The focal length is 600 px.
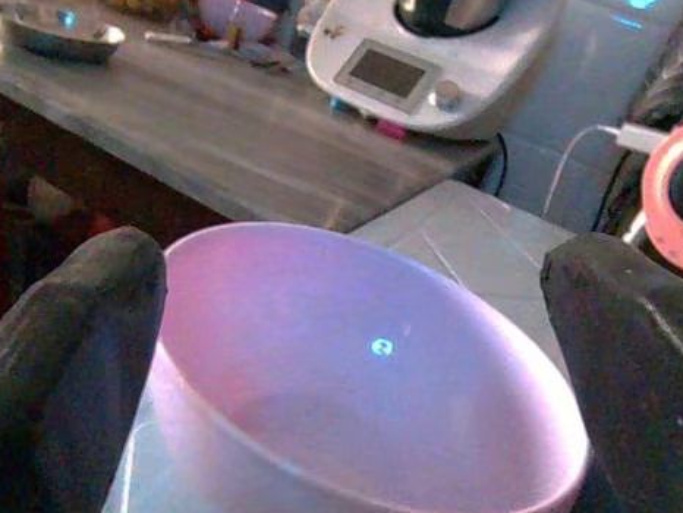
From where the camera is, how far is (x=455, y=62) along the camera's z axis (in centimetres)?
78.2

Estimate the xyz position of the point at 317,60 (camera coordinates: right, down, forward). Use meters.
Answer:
(-0.036, -0.279, 0.823)

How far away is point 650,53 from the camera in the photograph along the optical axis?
820 mm

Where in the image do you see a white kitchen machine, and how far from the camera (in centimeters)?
(450, 12), 77.9 centimeters

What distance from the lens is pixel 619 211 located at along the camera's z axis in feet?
2.695

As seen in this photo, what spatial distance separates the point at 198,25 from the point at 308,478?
990 mm

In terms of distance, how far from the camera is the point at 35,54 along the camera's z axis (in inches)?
22.76

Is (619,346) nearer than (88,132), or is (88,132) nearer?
(619,346)

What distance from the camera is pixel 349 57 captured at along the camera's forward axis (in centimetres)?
81.7

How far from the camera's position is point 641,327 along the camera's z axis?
0.243 ft

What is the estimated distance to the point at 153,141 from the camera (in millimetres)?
482

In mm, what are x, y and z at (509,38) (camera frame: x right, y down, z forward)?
(222, -291, 781)

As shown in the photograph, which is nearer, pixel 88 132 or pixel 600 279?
pixel 600 279

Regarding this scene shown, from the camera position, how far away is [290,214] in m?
0.441

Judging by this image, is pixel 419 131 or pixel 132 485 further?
pixel 419 131

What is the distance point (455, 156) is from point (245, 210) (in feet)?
1.311

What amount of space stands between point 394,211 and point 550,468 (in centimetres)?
35.5

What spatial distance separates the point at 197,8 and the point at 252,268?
0.880m
